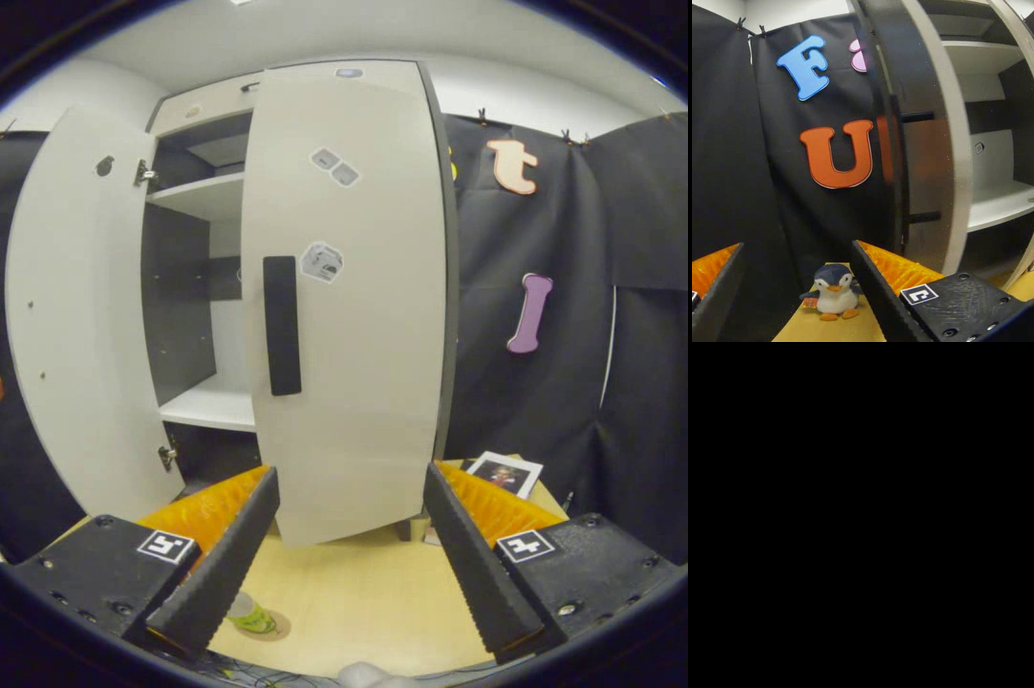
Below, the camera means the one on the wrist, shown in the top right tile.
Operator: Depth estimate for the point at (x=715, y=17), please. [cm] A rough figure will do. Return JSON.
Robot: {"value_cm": 53}
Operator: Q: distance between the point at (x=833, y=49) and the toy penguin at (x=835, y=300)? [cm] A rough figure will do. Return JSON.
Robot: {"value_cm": 118}
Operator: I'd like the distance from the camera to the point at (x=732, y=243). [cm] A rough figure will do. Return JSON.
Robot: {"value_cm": 70}
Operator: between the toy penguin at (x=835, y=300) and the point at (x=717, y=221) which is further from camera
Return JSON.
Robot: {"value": "point at (x=717, y=221)"}
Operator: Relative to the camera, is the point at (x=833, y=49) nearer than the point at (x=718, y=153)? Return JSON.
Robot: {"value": false}
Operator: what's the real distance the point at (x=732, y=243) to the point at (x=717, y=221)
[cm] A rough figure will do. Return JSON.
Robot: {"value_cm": 14}
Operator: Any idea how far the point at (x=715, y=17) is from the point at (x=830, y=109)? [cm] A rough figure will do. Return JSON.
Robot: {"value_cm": 78}
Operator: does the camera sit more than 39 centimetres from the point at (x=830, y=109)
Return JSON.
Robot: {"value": true}
